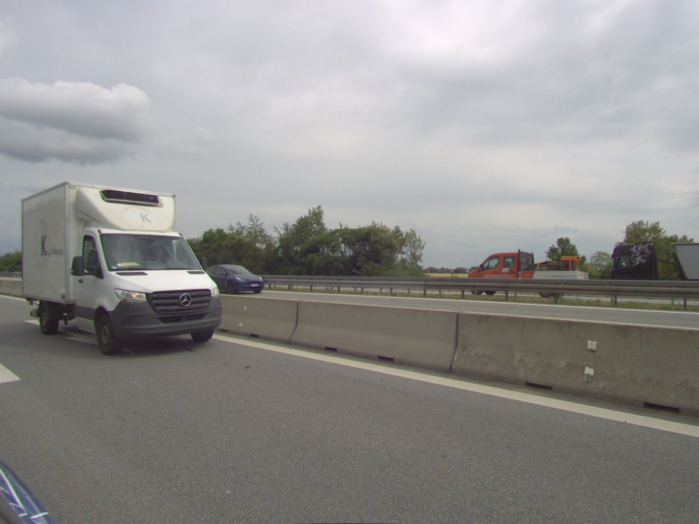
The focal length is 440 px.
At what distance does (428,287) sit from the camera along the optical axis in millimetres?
20384

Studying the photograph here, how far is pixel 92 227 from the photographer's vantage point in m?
9.46

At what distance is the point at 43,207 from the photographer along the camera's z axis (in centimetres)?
949

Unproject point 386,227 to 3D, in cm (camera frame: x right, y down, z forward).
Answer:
(549, -489, 6416)

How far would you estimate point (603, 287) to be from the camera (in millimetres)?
18353

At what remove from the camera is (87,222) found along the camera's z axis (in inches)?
373

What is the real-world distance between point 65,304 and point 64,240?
5.18 ft

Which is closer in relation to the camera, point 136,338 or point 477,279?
point 136,338

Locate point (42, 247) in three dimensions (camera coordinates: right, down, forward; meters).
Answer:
(-6.63, -0.30, 9.41)

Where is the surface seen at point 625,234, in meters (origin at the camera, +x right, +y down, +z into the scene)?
(38.85, -3.81, 61.26)

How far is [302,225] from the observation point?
69.8m

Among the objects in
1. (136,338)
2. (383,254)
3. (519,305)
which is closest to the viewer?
(136,338)

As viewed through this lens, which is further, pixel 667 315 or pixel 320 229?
pixel 320 229

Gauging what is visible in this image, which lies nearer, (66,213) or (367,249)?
(66,213)

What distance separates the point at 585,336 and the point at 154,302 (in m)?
7.55

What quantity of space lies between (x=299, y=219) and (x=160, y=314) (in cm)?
6195

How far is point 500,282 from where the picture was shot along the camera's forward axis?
60.2ft

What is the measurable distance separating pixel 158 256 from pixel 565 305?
46.6ft

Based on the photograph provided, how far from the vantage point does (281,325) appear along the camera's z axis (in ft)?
28.8

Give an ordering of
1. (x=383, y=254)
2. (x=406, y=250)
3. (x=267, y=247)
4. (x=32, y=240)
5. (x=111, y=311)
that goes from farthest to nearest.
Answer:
(x=267, y=247) > (x=406, y=250) > (x=383, y=254) > (x=32, y=240) > (x=111, y=311)

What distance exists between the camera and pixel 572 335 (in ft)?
16.9

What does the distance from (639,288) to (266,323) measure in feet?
42.7

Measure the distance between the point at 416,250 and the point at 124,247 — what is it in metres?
56.9
